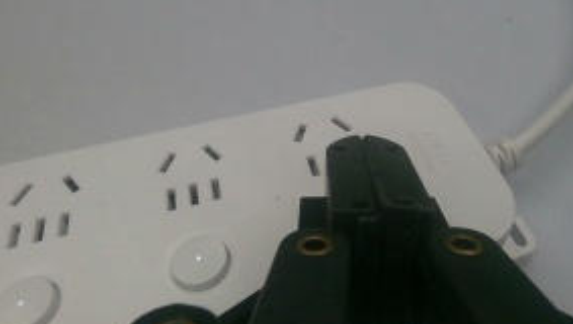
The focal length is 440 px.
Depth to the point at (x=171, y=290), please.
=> 111 millimeters or so.
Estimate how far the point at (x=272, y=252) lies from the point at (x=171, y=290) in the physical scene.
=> Roughly 26 millimeters in a straight line.
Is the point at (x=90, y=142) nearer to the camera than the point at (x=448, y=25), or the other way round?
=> The point at (x=90, y=142), it seems.
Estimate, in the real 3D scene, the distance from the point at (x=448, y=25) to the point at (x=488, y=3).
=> I get 35 millimeters.
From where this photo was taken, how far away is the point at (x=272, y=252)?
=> Close to 115 millimeters.
